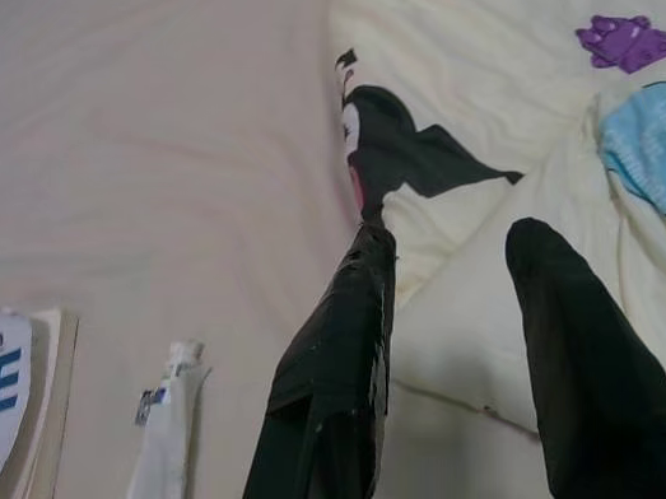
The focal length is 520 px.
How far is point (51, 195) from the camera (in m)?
0.304
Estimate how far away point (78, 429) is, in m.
0.228
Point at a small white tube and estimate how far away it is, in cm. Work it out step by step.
Position in the image: (158, 479)
Edges: (148, 418), (191, 425)
Span in the image = √((191 − 148)² + (425 − 418)²) = 44 px
Physical span ≈ 1.9 cm
Depth = focal length × physical span ÷ span in the image = 520 × 1.9 ÷ 44 = 22.5 cm
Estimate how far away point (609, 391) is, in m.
0.063
